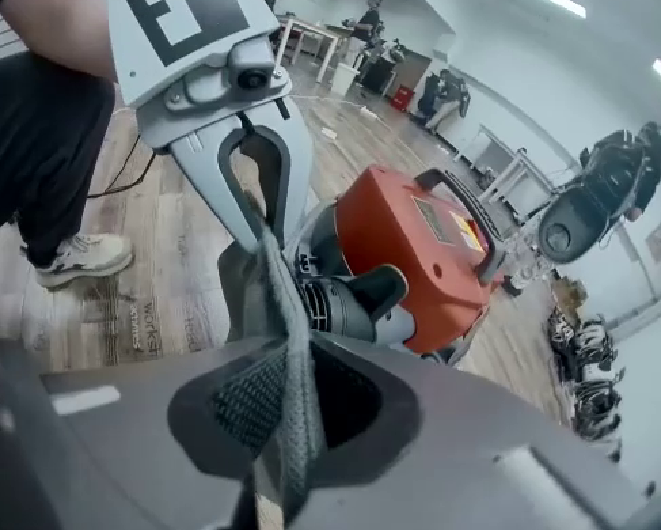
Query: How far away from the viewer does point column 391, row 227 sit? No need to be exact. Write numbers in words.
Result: One hundred seventy-seven millimetres
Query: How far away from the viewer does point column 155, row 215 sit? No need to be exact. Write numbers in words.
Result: Four hundred fifty-six millimetres
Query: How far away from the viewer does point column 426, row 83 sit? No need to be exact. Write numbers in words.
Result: Three thousand ninety millimetres
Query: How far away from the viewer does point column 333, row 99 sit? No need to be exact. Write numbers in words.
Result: One thousand eight hundred forty-three millimetres
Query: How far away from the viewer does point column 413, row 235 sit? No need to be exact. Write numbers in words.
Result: One hundred seventy-seven millimetres
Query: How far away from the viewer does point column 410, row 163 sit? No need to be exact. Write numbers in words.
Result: One thousand six hundred twenty-eight millimetres
